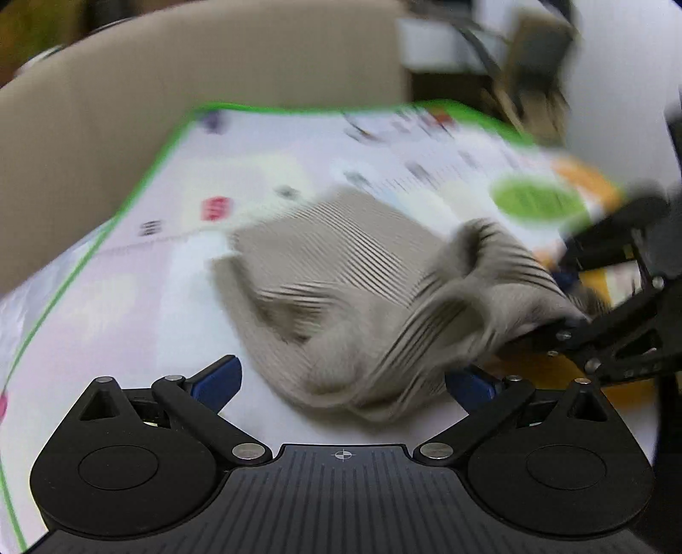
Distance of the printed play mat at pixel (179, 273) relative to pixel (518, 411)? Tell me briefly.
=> Between pixel (518, 411) and the printed play mat at pixel (179, 273), the distance is 33 centimeters.
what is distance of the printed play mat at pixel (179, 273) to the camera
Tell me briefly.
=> The printed play mat at pixel (179, 273) sits 32 centimeters from the camera.
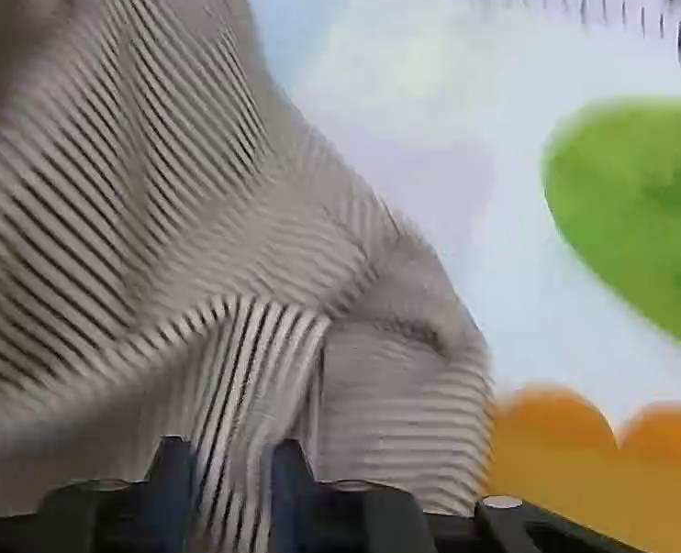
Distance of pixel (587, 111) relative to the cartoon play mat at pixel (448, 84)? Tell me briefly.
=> Between the cartoon play mat at pixel (448, 84) and pixel (587, 111), the distance is 6 centimeters.
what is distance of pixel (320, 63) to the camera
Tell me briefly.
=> Pixel (320, 63) sits 29 centimeters from the camera.
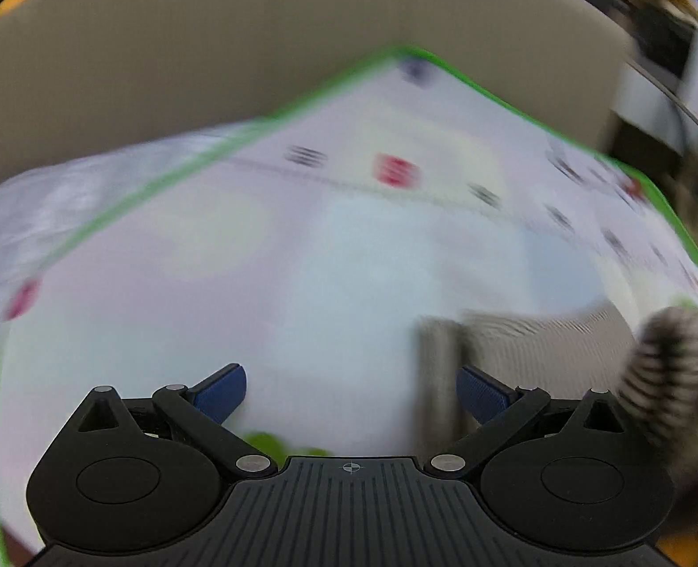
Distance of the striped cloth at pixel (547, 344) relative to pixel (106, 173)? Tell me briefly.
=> Between pixel (106, 173) and the striped cloth at pixel (547, 344), the distance is 51 centimeters.
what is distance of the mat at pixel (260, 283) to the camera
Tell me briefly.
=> The mat at pixel (260, 283) sits 22 centimeters from the camera.
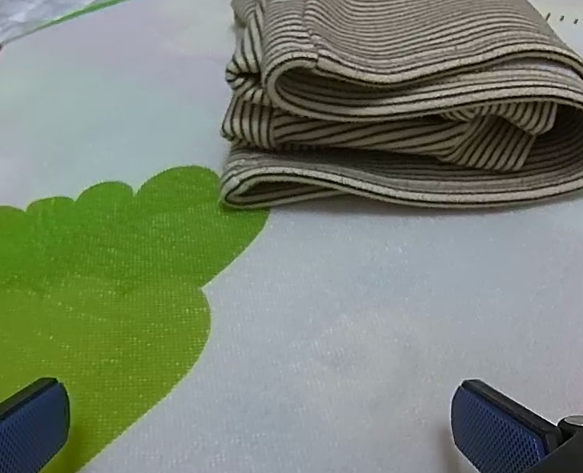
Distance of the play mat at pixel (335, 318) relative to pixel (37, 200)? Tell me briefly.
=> Between pixel (37, 200) and the play mat at pixel (335, 318), the distance is 15 centimeters.
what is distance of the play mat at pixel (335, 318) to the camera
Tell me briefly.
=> The play mat at pixel (335, 318) sits 19 centimeters from the camera.
